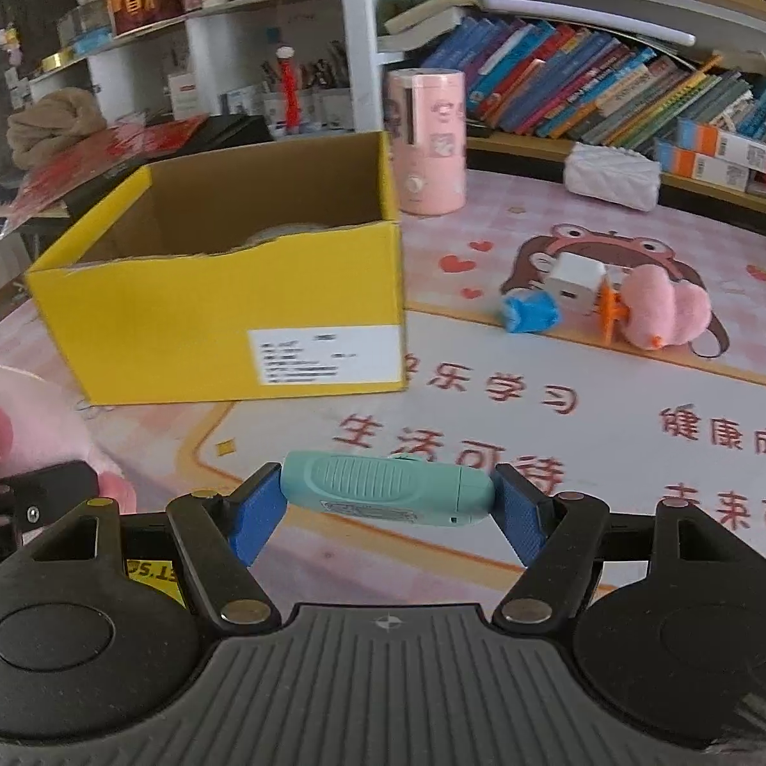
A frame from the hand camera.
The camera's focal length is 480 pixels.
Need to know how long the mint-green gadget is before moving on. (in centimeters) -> approx. 5.7 centimetres
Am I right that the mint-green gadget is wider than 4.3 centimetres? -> no
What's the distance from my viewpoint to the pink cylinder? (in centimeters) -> approx. 44.3 centimetres
